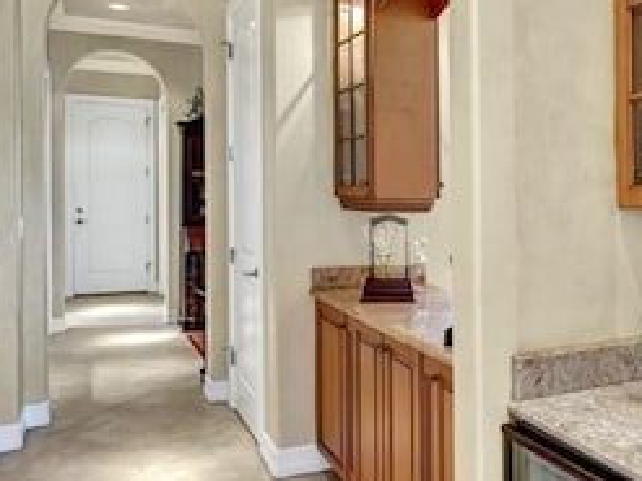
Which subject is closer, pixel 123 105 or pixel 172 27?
pixel 172 27

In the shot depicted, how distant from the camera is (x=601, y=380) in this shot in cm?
175

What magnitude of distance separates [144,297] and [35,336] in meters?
5.79

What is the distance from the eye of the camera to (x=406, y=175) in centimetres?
343

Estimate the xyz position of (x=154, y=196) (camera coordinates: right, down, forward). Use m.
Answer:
(-2.10, -0.60, 10.85)

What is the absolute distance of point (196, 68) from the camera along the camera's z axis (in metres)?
9.01

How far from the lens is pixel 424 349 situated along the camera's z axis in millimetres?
2433

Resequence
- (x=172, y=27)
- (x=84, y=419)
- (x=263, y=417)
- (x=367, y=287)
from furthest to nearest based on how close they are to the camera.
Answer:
(x=172, y=27), (x=84, y=419), (x=263, y=417), (x=367, y=287)

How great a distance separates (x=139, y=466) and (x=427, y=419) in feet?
7.28

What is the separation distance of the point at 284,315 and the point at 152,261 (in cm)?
740

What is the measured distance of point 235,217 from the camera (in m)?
4.83

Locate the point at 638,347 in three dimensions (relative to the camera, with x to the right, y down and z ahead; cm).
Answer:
(78, 27, 178)

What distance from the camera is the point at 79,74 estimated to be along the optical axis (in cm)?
1047

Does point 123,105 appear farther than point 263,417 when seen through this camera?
Yes

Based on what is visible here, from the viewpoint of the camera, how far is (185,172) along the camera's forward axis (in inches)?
340

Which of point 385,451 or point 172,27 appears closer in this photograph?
point 385,451

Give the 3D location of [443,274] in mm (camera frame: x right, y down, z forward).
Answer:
(593, 160, 3592)

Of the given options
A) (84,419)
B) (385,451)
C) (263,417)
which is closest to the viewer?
(385,451)

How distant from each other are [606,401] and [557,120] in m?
0.66

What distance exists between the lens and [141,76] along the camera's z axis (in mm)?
10640

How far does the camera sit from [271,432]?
3962 mm

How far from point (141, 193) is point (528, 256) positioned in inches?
378

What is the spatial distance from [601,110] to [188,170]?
7.12 metres
